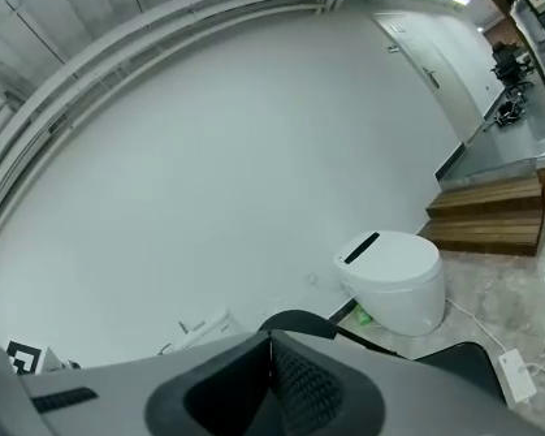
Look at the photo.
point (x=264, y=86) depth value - 4.9 ft
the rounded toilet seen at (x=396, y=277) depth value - 2.6 ft
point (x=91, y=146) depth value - 4.0 ft
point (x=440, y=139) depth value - 5.9 ft
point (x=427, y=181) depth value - 5.6 ft
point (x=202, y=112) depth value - 4.6 ft
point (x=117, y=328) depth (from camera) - 3.7 ft
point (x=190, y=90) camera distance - 4.6 ft
